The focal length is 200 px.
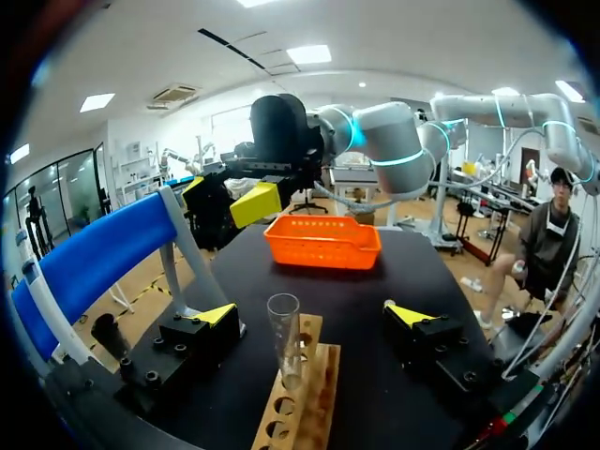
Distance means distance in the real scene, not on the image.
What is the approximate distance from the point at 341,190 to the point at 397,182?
1540 millimetres

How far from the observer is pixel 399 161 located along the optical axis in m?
0.29

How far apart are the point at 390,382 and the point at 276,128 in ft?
1.23

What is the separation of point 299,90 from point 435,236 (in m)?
4.20

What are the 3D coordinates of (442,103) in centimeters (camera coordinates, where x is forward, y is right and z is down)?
(39.5, 39.7, -39.0)

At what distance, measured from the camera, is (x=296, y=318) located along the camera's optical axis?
0.12 meters

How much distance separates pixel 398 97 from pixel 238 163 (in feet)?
18.00

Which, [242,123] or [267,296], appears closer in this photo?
[267,296]

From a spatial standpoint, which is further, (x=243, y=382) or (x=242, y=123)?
(x=242, y=123)

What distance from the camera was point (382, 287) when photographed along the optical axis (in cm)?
42.8

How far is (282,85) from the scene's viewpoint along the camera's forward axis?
3347mm

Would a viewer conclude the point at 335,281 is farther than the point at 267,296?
Yes

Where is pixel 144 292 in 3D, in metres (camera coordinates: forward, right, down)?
(1.416, -1.641, 0.575)

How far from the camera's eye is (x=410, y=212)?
317.2 cm

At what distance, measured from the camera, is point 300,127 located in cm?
19.5

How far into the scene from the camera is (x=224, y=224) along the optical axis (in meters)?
1.33

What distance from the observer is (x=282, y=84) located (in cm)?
329.0

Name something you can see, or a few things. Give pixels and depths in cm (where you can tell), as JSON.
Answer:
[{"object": "tube", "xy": [284, 335], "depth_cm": 12.0}, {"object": "rack", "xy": [297, 406]}, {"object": "orange tray", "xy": [323, 241], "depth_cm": 46.3}]
